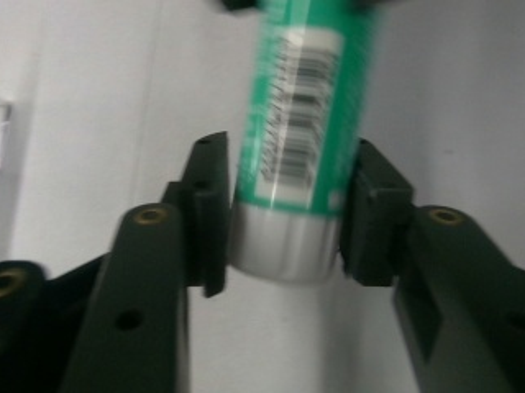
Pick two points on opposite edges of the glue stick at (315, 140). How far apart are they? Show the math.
Real size ≈ 2.6 cm
Opposite edges: (246, 132), (357, 146)
Size in pixels = √((357 − 246)² + (146 − 132)²) = 112 px
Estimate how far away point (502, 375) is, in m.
0.045
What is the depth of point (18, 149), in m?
0.201
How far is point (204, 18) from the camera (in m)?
0.165
